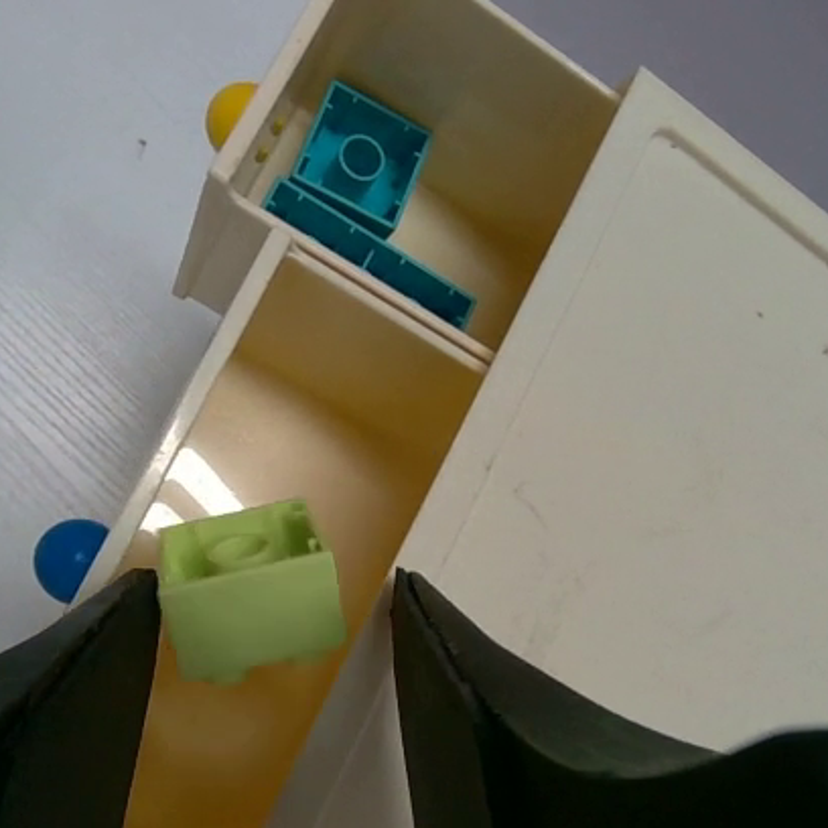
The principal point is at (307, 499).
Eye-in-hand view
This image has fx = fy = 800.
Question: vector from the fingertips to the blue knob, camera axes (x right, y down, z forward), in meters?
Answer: (-0.045, -0.004, 0.023)

